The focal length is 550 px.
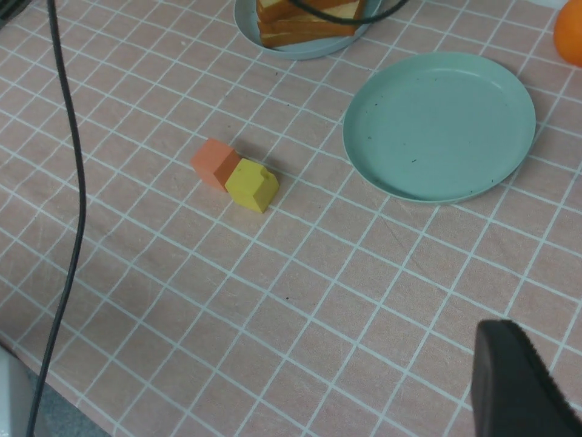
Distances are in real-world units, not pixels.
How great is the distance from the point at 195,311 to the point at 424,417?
227mm

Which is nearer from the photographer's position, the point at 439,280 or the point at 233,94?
the point at 439,280

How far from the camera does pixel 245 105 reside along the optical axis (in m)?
0.64

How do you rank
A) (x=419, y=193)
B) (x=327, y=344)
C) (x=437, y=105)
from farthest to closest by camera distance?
(x=437, y=105)
(x=419, y=193)
(x=327, y=344)

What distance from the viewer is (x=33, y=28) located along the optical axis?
808 millimetres

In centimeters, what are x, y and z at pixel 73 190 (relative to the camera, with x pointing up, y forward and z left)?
(3.1, 63.5, 24.1)

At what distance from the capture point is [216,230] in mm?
562

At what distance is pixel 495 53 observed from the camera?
59.0cm

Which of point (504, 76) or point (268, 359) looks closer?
point (268, 359)

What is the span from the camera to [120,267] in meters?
0.57

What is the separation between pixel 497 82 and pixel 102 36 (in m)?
0.51

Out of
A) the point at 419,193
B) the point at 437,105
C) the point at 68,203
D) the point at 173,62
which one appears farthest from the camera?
the point at 173,62

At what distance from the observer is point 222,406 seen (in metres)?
0.47

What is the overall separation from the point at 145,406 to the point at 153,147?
0.942 feet

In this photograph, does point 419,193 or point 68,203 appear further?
point 68,203

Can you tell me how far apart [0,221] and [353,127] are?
403mm

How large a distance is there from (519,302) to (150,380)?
1.076 ft

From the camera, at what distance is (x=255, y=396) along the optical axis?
0.47m

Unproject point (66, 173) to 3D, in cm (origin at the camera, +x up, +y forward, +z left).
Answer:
(5.0, 65.1, 25.3)

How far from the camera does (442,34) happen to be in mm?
621

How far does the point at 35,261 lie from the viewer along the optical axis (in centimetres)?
59.9

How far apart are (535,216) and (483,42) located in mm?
225

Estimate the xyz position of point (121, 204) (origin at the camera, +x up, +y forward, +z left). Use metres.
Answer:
(0.014, 0.608, 0.181)
